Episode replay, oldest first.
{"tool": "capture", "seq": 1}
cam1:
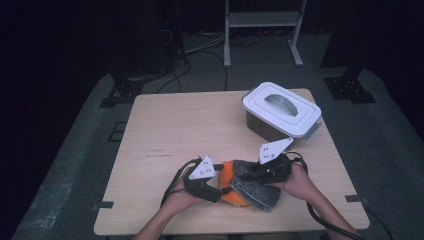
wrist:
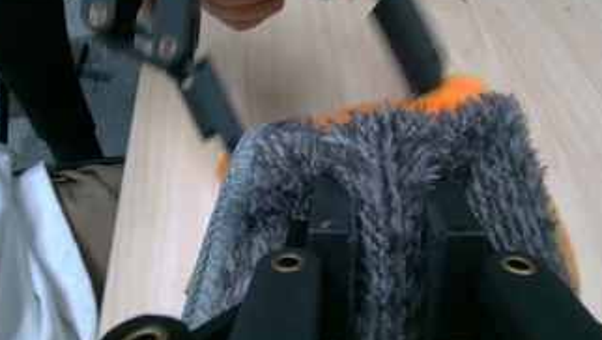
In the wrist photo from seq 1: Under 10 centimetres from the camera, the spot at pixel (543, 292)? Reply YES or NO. YES
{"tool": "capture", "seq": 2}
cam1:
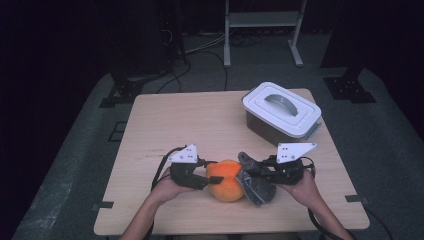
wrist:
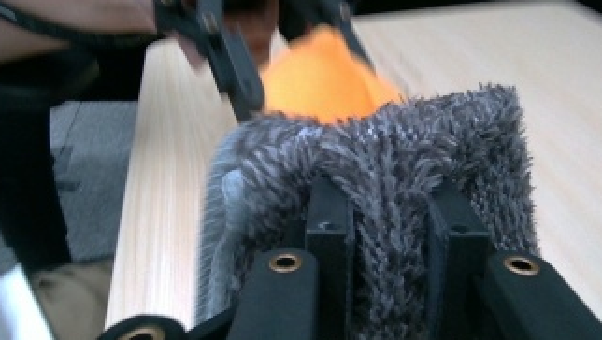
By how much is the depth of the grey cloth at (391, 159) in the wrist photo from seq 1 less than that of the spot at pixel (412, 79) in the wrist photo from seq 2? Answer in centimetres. 34.3 centimetres
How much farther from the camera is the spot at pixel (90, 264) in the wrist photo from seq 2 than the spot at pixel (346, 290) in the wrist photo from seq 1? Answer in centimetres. 32.7 centimetres
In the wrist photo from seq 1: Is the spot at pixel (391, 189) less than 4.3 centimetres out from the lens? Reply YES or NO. NO
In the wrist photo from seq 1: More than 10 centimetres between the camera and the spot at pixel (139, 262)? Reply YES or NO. YES
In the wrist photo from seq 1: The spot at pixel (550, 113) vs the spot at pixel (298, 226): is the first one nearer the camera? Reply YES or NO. NO
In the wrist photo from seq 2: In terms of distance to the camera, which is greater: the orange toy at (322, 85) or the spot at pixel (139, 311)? the spot at pixel (139, 311)
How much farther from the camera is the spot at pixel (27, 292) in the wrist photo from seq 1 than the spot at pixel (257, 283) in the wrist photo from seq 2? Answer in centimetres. 21.3 centimetres
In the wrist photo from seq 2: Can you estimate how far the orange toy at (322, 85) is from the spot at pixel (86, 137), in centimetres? 157.6 centimetres
